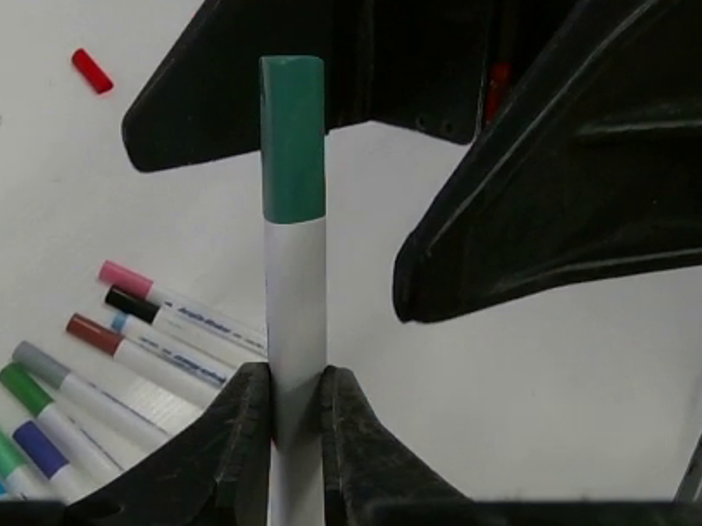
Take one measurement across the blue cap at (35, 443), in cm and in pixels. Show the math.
Physical size ≈ 3.0 cm
Opposite edges: (20, 426), (58, 470)
Size in pixels = √((58 - 20)² + (470 - 426)²) = 58 px
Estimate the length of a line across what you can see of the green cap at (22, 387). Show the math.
Physical size ≈ 3.1 cm
Opposite edges: (4, 367), (44, 410)
Size in pixels = √((44 - 4)² + (410 - 367)²) = 59 px
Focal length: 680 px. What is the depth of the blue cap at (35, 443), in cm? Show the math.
Depth = focal length · physical size / size in pixels = 680 · 3.0 / 58 = 35.2 cm
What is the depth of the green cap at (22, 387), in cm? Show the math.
Depth = focal length · physical size / size in pixels = 680 · 3.1 / 59 = 35.7 cm
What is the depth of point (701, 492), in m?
0.500
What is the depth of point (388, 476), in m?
0.085
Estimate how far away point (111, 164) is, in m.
0.424
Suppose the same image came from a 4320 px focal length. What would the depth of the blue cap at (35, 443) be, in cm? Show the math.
Depth = focal length · physical size / size in pixels = 4320 · 3.0 / 58 = 223.4 cm
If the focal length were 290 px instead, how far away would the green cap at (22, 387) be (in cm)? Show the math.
Depth = focal length · physical size / size in pixels = 290 · 3.1 / 59 = 15.2 cm
